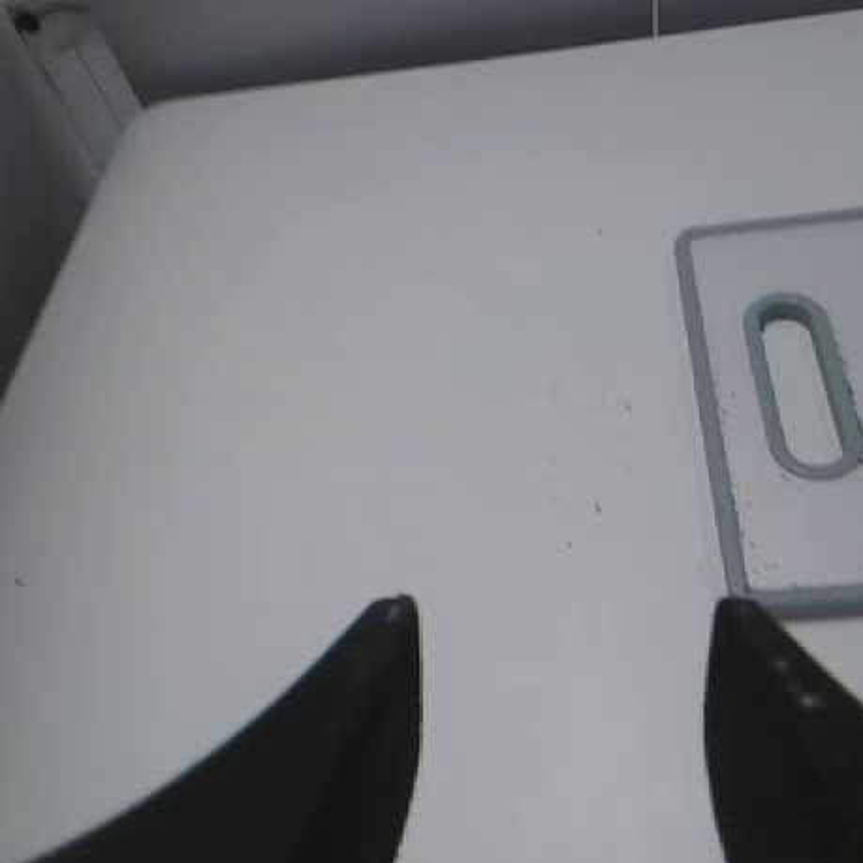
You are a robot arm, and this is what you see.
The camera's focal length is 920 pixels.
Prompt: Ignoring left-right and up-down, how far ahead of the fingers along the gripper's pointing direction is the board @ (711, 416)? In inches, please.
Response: 11.8 inches.

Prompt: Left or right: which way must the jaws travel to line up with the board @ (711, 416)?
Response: Right.

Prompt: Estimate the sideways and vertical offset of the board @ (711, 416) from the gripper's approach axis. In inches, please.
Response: Right 2.8 inches; down 2.9 inches.

